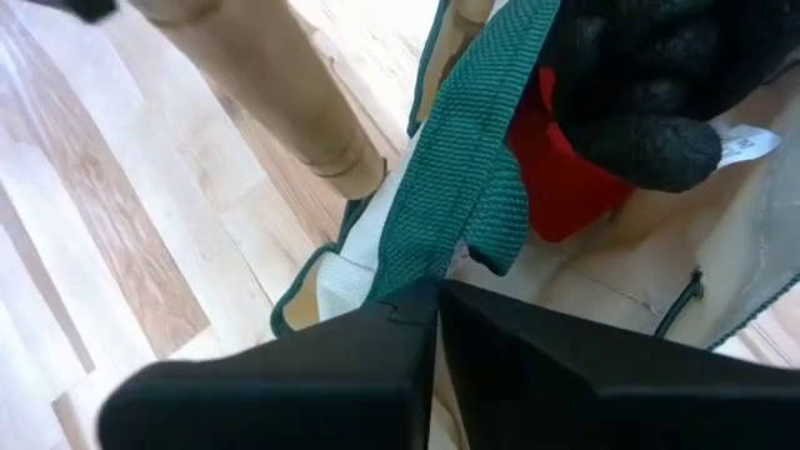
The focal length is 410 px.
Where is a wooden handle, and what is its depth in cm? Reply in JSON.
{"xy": [240, 36], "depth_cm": 5.6}
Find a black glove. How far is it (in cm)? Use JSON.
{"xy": [659, 61], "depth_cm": 10.7}
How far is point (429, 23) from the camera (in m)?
0.25
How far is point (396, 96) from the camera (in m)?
0.25
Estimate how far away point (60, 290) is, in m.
0.29
